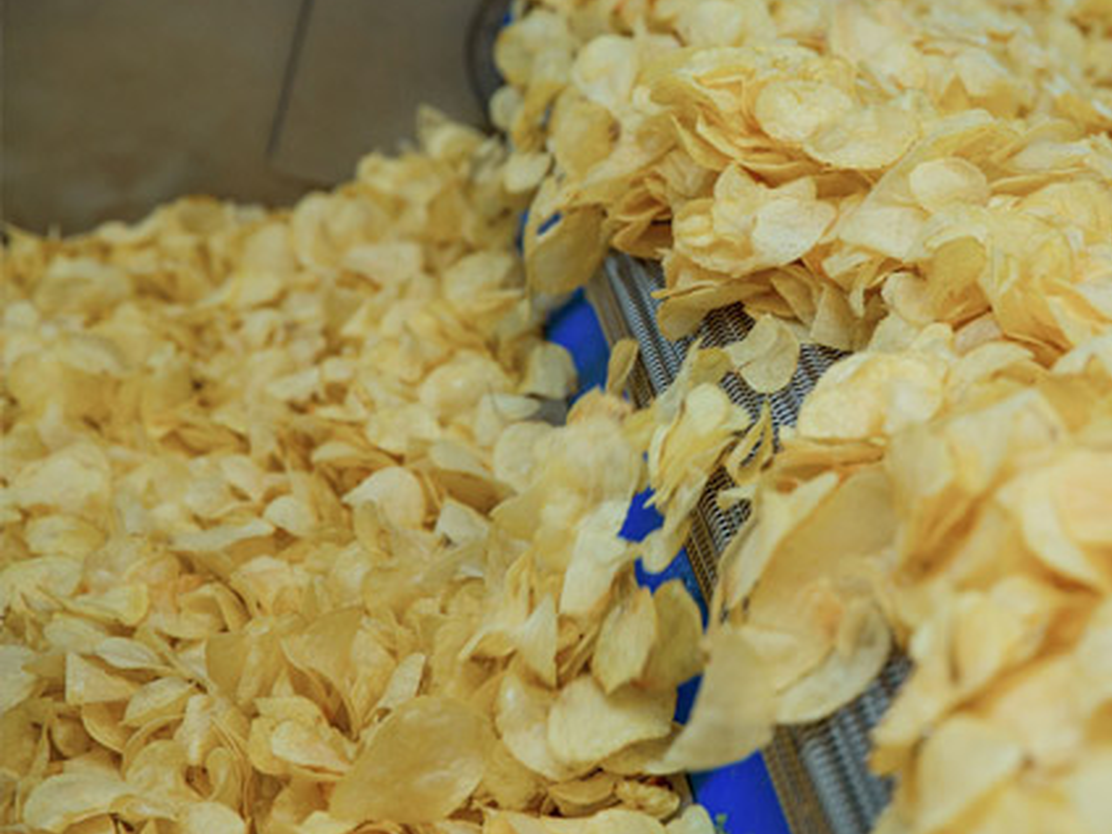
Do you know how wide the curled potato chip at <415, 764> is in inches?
1.5
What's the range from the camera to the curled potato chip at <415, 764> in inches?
27.5
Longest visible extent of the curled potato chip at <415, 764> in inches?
2.4
